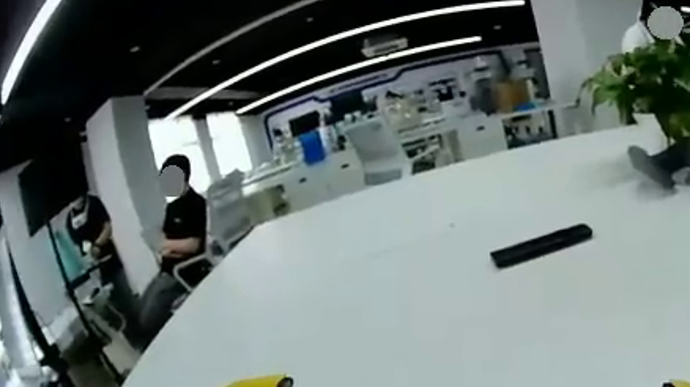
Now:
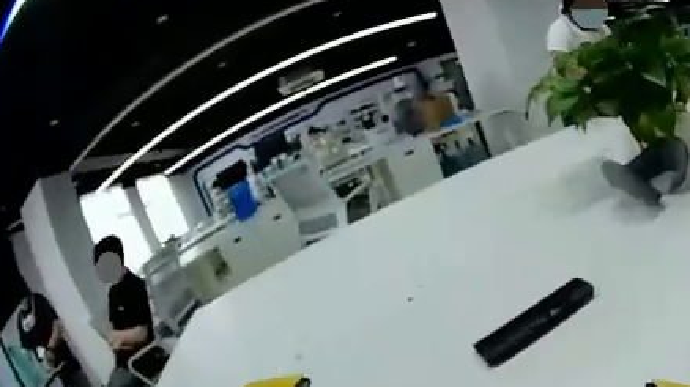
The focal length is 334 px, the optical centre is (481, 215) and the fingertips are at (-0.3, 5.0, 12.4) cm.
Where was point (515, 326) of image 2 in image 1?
[525, 245]
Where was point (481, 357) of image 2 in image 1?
[493, 261]
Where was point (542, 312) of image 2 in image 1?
[549, 240]
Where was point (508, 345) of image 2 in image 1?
[517, 255]
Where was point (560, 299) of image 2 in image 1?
[564, 234]
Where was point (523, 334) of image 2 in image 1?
[531, 250]
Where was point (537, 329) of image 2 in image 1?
[542, 249]
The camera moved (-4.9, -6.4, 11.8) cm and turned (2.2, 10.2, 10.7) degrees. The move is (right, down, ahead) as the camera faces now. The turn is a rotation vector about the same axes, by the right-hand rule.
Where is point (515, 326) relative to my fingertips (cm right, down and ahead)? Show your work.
Match in image 1: (525, 245)
Lens distortion: small
Without the rotation = (525, 245) rotated by (-2.2, -10.2, -10.7) degrees = (472, 254)
Shift in y = 254 - 326 = -72 px
Pixels from centre = 254 - 215 = 39 px
Depth = (focal length * move down - pixels from centre * move ahead) / shift = (334 * (-6.4) - 39 * 11.8) / (-72) = (-2137.6 - 460.2) / (-72) = -2597.8 / (-72) = 36.1 cm
Right of the camera ≈ 3.8 cm
Down from the camera ≈ 12.4 cm
From the fingertips = (right, down, depth) - fingertips = (3.8, 12.4, 36.1) - (-0.3, 5.0, 12.4) = (4.1, 7.4, 23.7) cm
Between the fingers? no
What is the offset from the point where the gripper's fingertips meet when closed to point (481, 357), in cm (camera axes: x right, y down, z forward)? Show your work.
Match in image 1: (493, 261)
Lens distortion: too large to triangulate
Estimated depth ≈ 33.9 cm
Right of the camera ≈ 0.0 cm
Down from the camera ≈ 15.4 cm
From the fingertips = (right, down, depth) - fingertips = (0.0, 15.4, 33.9) - (-0.3, 5.0, 12.4) = (0.3, 10.4, 21.5) cm
Between the fingers? no
